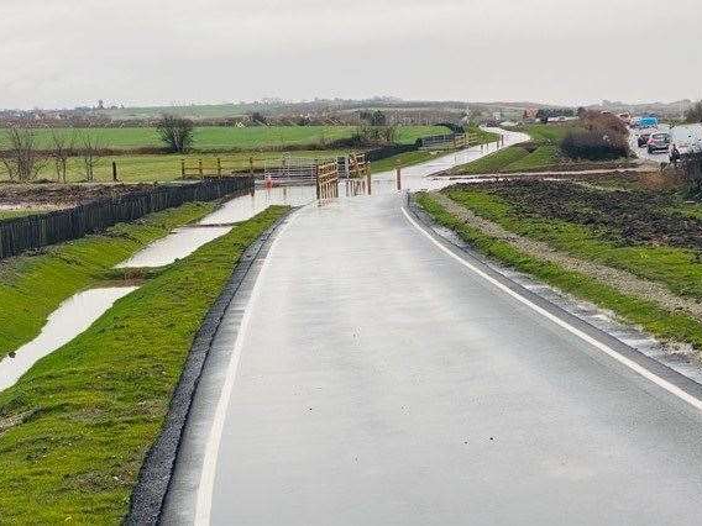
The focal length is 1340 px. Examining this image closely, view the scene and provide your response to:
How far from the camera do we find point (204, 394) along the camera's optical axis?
13977 millimetres

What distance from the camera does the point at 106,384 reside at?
15094mm

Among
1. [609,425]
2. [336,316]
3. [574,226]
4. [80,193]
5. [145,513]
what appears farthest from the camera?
[80,193]

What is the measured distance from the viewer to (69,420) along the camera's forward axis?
1319cm

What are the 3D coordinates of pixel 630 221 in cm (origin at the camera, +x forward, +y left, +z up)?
(3547, -740, 109)

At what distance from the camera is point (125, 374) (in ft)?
51.3

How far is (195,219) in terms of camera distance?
52875 millimetres

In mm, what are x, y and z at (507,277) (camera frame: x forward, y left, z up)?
(24109, -2809, -255)

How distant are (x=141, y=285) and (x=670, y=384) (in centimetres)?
1927

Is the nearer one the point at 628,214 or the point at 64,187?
the point at 628,214

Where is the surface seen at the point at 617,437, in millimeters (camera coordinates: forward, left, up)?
(10977, -2179, -1431)

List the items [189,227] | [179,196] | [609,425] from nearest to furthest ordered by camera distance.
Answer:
1. [609,425]
2. [189,227]
3. [179,196]

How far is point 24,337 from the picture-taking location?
2419cm

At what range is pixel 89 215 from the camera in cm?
4109

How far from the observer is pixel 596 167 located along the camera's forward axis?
7212 centimetres

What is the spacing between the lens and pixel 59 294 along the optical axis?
29.8 m

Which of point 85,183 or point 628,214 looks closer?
point 628,214

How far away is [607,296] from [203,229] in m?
29.0

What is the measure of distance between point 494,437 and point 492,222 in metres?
26.6

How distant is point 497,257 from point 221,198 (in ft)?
129

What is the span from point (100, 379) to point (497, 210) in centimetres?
2804

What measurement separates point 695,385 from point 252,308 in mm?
9513
